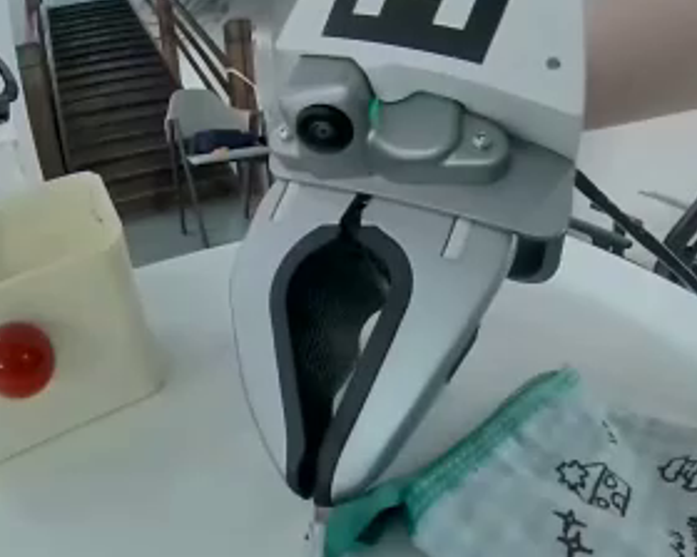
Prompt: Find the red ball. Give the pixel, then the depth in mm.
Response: column 18, row 361, 108 mm

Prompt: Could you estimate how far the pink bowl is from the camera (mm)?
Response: I can't see the pink bowl here.

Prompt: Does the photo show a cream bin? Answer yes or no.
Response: yes

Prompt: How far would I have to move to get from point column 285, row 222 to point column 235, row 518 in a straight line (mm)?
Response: roughly 112 mm

